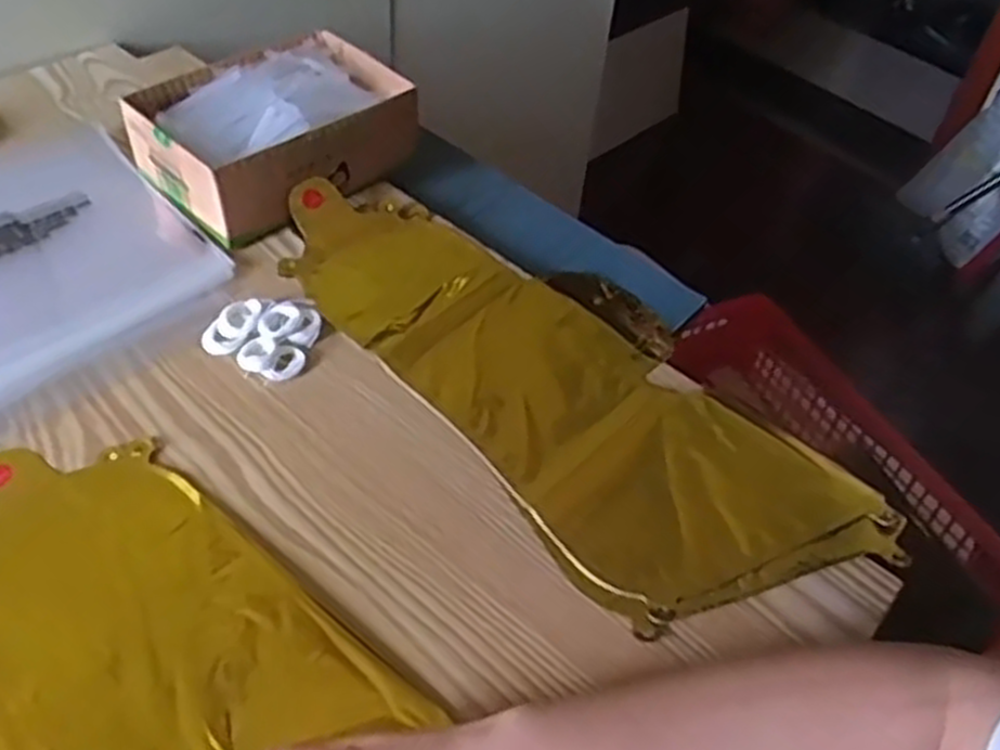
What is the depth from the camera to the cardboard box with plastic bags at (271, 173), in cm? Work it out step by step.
Edge pixels: (147, 179), (415, 85)
Real size across the line of sight: about 21.6 cm
Size in pixels = sqrt((415 - 147)^2 + (179 - 85)^2) = 284 px
Focal length: about 870 px
Distance from the camera = focal length * real size / size in pixels = 870 * 21.6 / 284 = 66.2 cm
